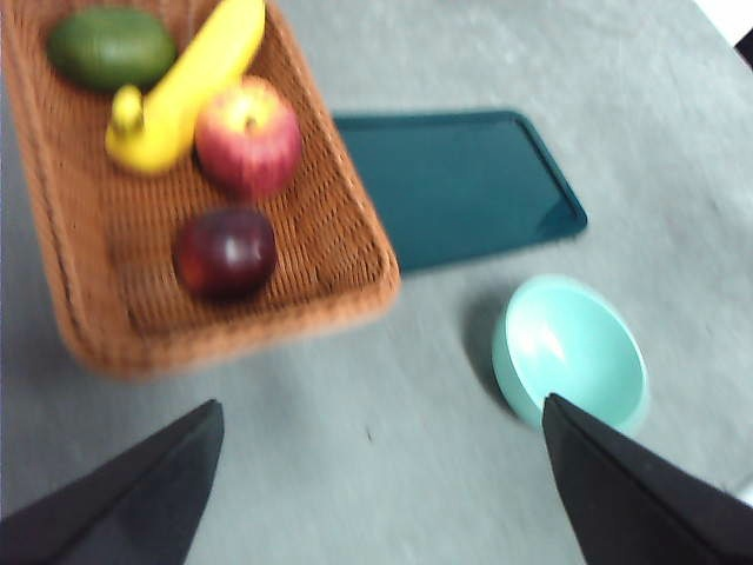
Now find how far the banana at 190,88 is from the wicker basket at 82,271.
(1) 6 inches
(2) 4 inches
1
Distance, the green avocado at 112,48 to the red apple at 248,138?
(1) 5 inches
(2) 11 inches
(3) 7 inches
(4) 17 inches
1
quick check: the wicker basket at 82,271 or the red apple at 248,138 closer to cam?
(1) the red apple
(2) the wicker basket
2
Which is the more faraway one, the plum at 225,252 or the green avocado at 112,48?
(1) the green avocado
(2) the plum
1
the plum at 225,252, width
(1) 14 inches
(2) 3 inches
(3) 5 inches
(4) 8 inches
2
